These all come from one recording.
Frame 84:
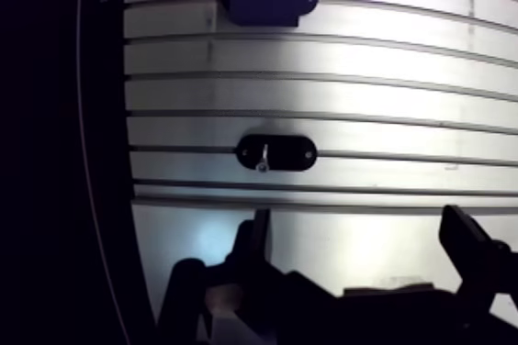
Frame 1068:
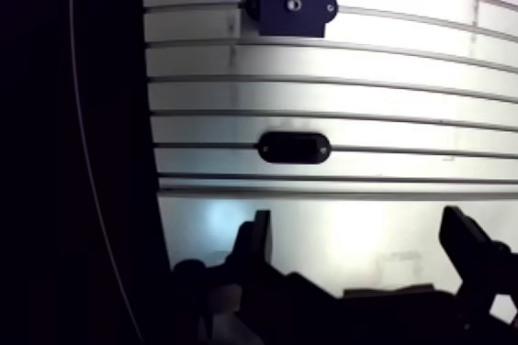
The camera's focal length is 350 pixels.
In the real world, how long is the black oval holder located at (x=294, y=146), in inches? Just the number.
4.3
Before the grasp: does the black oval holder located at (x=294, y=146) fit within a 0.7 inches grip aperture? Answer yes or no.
no
